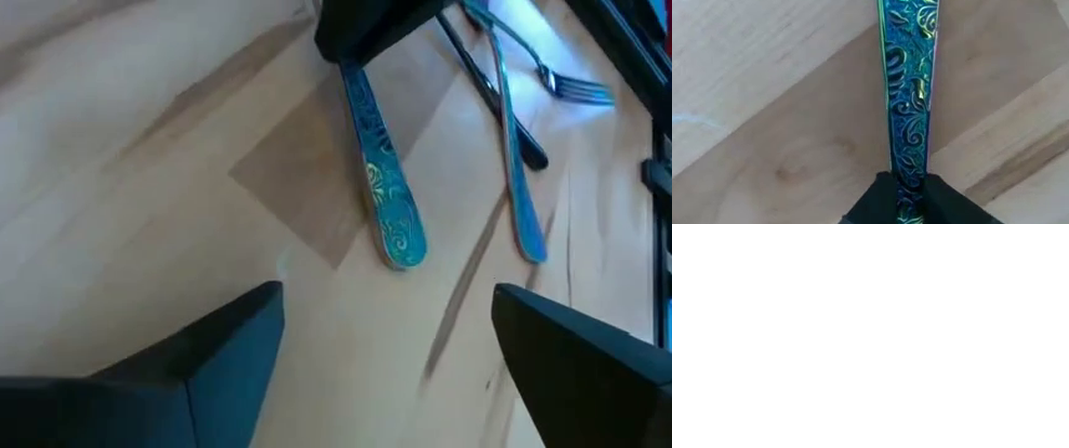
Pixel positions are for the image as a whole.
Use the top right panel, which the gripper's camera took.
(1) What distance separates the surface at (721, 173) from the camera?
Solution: 11.8cm.
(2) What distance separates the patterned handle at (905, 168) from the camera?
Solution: 10.7cm.
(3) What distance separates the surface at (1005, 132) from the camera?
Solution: 11.4cm.
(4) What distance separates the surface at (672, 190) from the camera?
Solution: 12.0cm.
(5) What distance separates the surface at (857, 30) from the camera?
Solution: 10.9cm.
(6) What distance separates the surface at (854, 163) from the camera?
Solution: 11.7cm.
